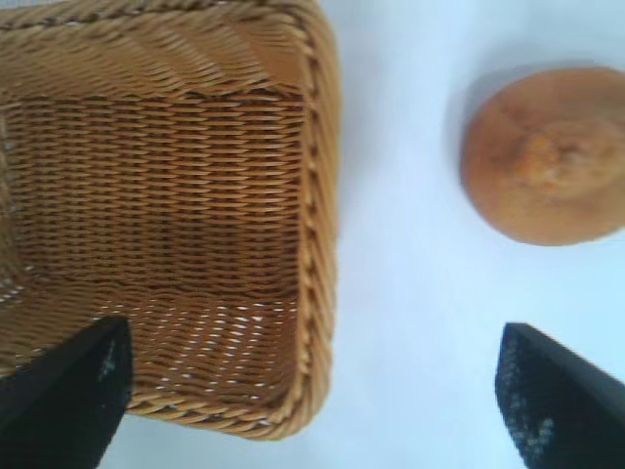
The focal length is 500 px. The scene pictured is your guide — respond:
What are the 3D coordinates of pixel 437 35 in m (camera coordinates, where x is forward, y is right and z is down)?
(0.259, 0.063, -0.096)

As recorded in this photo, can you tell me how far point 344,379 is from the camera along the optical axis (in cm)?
30.0

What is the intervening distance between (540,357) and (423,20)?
0.206 m

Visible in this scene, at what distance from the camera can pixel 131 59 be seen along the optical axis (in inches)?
10.05

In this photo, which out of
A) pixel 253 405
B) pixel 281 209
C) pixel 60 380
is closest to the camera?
pixel 60 380

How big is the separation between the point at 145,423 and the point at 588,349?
0.912ft

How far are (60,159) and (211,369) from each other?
18.0 cm

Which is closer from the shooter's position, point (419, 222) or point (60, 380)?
point (60, 380)

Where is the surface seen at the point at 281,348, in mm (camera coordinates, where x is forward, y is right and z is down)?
(260, -18, 65)

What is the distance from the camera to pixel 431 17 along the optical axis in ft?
0.847

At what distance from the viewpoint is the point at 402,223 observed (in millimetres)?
277

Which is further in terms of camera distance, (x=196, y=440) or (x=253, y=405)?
(x=196, y=440)

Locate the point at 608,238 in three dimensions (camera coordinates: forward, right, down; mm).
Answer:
(250, 145, 8)

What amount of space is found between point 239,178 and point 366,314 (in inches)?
4.28

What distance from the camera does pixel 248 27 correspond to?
20.9 cm

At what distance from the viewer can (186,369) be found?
254 mm

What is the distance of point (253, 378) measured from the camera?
0.790 feet

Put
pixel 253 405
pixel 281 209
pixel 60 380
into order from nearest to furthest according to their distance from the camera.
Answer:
pixel 60 380 < pixel 253 405 < pixel 281 209

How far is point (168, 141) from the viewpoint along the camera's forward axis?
0.306 metres

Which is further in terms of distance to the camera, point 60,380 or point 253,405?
point 253,405

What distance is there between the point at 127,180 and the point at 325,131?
181 mm

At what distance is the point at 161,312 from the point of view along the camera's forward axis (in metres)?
0.306

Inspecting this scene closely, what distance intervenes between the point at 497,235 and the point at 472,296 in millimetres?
36
